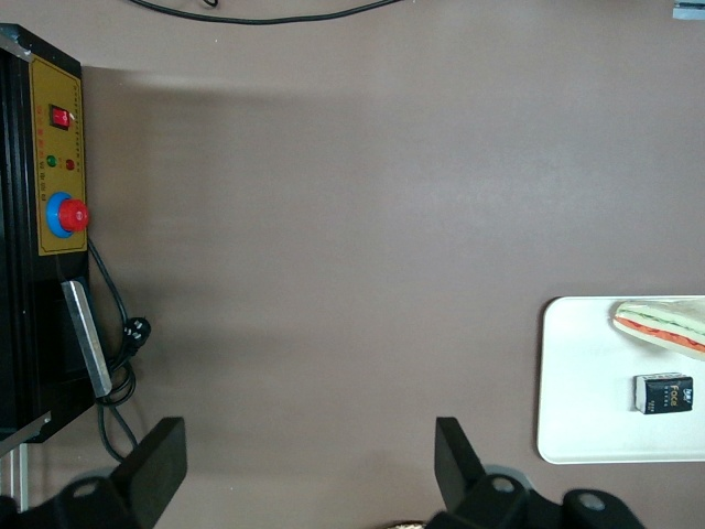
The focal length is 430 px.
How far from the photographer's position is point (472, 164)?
59.0cm

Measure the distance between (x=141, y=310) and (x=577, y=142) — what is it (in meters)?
0.650

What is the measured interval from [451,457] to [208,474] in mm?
616

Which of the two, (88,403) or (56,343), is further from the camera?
(88,403)

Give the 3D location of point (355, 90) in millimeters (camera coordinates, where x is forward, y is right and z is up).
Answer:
(572, 0, 241)

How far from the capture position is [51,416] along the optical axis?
0.485 metres

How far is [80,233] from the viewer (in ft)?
1.753

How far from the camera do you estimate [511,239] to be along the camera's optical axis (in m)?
0.605

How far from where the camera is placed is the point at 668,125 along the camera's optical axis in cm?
59.8

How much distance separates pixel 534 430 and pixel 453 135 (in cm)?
45.2

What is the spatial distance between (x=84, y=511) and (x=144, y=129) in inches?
22.72

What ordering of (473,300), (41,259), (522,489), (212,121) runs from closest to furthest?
1. (522,489)
2. (41,259)
3. (212,121)
4. (473,300)

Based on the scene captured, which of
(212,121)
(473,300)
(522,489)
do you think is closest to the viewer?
(522,489)

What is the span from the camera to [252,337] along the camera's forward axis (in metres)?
0.602

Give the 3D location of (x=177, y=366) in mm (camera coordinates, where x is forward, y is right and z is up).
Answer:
(603, -252, -136)

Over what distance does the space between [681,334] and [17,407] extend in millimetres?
764

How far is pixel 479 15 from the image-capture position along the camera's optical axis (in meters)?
0.569

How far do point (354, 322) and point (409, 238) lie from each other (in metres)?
0.141

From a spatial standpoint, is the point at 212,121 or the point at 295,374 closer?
the point at 212,121

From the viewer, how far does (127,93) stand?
0.556 meters

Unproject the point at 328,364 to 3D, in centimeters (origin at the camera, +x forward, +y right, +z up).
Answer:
(61.3, -3.8, -13.5)

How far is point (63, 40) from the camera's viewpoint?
1.784 feet

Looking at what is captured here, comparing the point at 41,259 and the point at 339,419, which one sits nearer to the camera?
the point at 41,259
